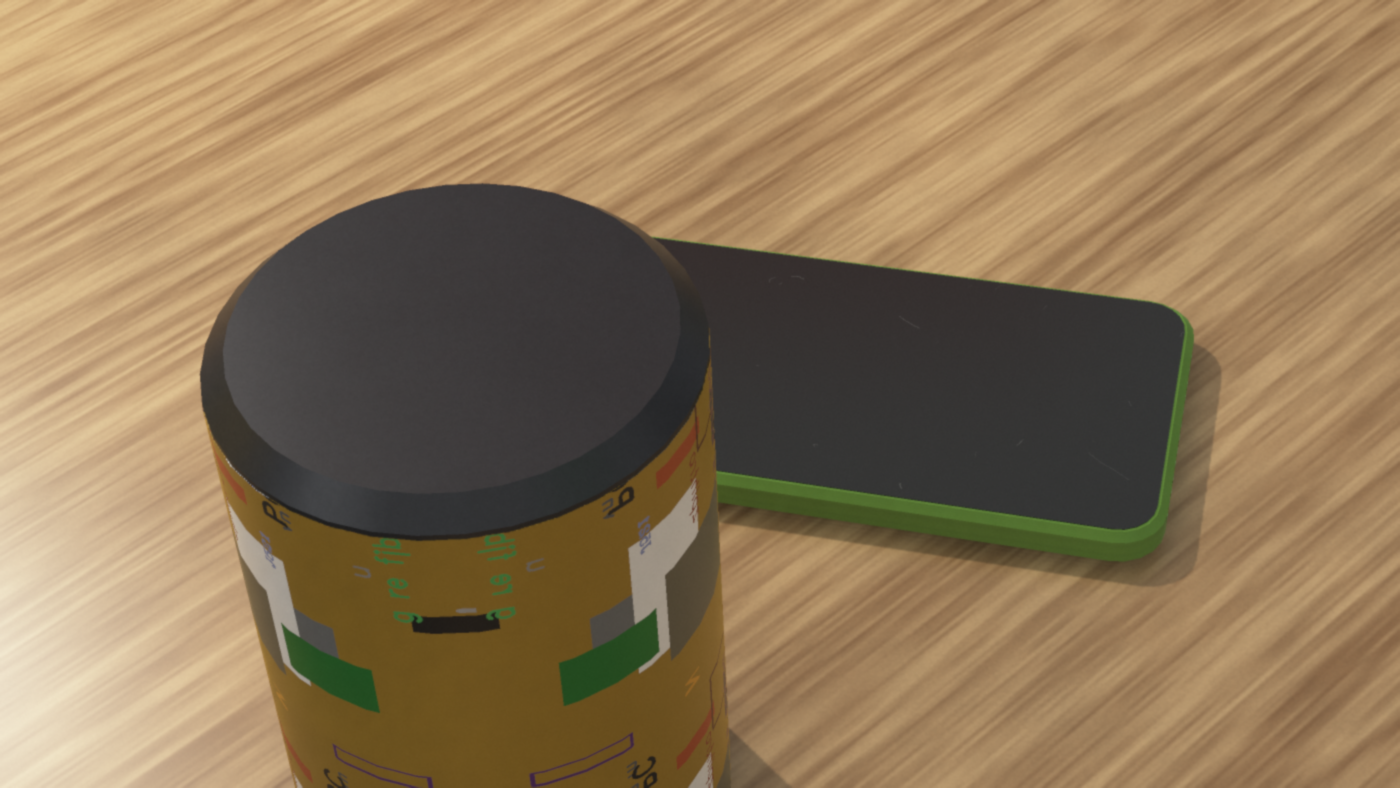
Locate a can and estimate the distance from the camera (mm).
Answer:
[477,496], 340 mm

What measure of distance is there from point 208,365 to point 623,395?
61 mm

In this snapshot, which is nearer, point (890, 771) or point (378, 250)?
point (378, 250)

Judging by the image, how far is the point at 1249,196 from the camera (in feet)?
1.798

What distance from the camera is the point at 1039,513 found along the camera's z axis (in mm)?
471

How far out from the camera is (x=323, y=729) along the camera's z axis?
0.381m

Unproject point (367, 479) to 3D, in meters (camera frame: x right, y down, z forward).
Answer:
(-0.045, 0.012, 0.342)

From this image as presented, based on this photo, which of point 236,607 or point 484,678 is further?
point 236,607

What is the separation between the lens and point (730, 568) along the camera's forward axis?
0.475 meters

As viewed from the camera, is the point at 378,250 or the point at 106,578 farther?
the point at 106,578

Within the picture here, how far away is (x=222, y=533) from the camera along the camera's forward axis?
1.598 ft

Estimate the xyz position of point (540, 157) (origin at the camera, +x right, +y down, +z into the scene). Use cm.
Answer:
(-3.6, -5.3, 56.7)

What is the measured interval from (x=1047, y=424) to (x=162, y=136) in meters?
0.221

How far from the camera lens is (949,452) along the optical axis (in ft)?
1.587

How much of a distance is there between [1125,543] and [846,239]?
0.354 feet

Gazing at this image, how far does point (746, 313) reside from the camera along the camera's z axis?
0.515m

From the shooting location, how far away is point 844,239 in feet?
1.781

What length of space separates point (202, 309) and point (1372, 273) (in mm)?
247
